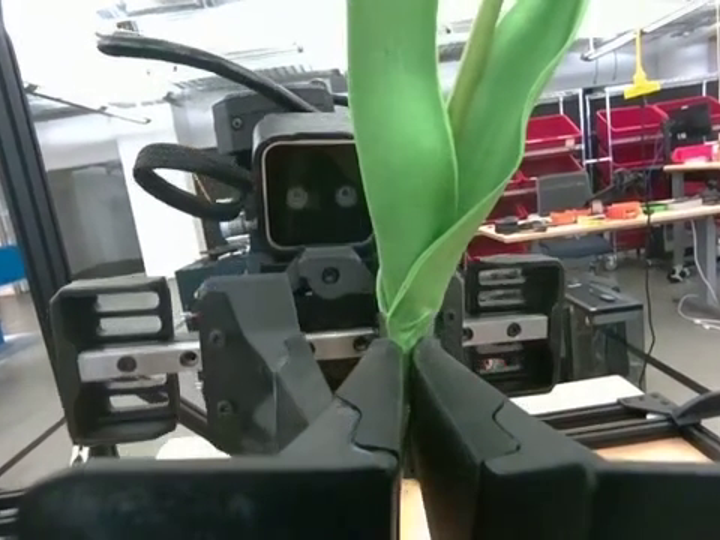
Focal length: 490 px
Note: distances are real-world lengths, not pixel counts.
Calculate the distance from the spot at pixel (237, 117) to the spot at pixel (707, 149).
Answer:
Estimated: 4.39 m.
I want to know how far the spot at pixel (686, 204) is from the spot at pixel (591, 293).
Answer:
Around 1.31 m, point to point.
Is the spot at pixel (662, 219) nearer to the point the photo was taken from than the spot at pixel (707, 149)? Yes or no?
Answer:
Yes
I'd like to know which is nearer the camera: the spot at pixel (669, 306) or the spot at pixel (237, 117).
Answer:
That would be the spot at pixel (237, 117).
